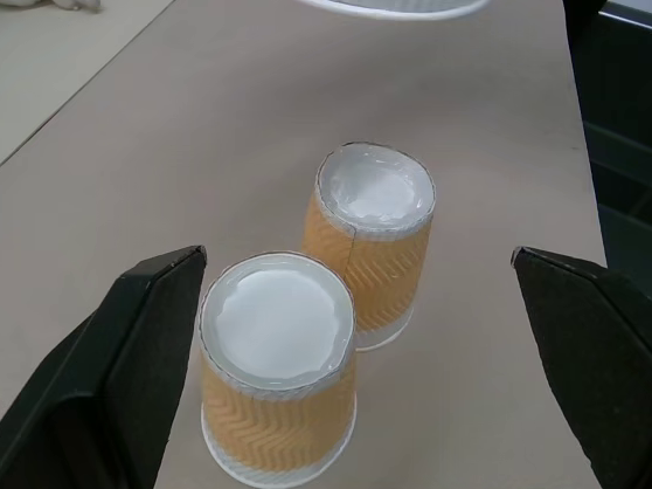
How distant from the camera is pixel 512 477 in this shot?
7.93 inches

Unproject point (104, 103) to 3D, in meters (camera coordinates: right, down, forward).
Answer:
(-0.165, -0.105, 0.339)

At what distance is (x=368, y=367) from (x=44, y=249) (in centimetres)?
19.1

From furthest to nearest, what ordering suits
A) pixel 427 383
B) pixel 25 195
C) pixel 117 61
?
pixel 117 61
pixel 25 195
pixel 427 383

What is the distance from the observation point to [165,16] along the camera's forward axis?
422 millimetres

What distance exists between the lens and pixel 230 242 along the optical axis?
10.60 inches

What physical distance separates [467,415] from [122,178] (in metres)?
0.246

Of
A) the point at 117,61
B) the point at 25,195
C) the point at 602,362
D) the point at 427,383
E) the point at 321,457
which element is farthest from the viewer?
the point at 117,61

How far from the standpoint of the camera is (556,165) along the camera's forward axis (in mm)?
336

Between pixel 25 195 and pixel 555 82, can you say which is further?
pixel 555 82

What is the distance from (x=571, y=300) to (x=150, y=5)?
475 mm

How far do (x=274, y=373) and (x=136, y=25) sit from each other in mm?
391

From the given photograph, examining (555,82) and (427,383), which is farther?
(555,82)

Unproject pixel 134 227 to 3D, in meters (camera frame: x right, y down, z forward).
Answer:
(-0.113, -0.010, 0.272)

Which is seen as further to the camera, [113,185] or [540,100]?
[540,100]

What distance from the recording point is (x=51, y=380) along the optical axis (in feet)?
0.199

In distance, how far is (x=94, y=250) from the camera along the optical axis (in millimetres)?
260

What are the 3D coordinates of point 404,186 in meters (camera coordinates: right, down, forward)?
(0.033, -0.024, 0.193)

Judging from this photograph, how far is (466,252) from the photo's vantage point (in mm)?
279

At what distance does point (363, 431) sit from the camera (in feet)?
0.690

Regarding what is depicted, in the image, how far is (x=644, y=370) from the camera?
6.5 cm

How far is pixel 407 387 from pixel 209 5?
0.403 m

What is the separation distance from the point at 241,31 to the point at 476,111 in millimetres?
222
